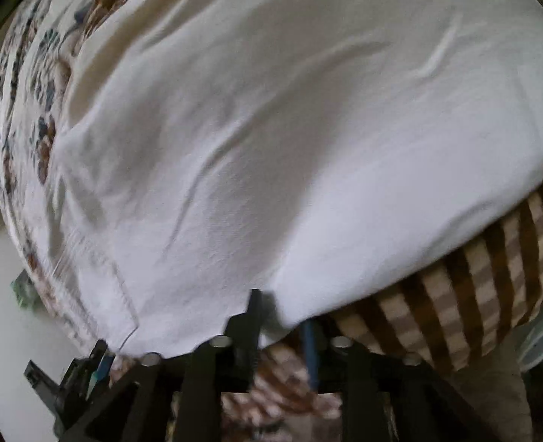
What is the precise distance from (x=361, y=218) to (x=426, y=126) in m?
0.046

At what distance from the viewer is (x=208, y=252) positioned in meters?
0.119

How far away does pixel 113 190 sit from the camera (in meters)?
0.136

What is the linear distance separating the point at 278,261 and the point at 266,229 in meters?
0.017

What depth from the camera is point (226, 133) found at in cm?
9.8

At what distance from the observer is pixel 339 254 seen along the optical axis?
84 millimetres

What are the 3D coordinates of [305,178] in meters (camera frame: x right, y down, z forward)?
(0.014, -0.018, 0.098)

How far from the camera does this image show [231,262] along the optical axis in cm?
11.7

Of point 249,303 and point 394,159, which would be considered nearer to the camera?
point 394,159

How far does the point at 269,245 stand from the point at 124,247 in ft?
0.381

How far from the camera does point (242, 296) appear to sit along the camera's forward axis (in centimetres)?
12.0

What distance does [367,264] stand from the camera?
0.256 ft

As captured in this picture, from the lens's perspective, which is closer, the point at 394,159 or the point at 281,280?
the point at 394,159

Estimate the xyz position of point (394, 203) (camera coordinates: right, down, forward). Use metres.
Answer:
(0.042, -0.007, 0.072)

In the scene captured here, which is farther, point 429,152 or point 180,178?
point 180,178

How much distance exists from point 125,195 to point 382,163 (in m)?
0.151

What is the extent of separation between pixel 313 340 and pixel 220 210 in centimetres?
7.1

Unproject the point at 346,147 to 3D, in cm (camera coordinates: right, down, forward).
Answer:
(3.0, -3.0, 8.7)

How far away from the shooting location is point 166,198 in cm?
12.1

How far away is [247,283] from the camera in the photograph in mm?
118
